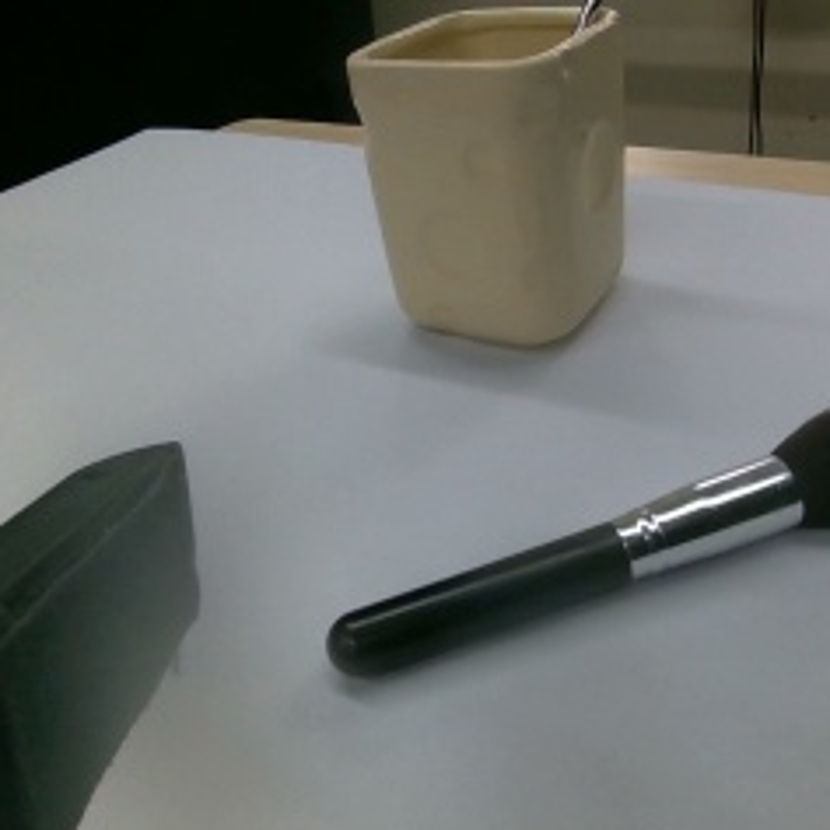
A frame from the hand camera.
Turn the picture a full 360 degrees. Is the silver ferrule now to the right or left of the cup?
right

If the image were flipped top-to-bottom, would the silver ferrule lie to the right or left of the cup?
right

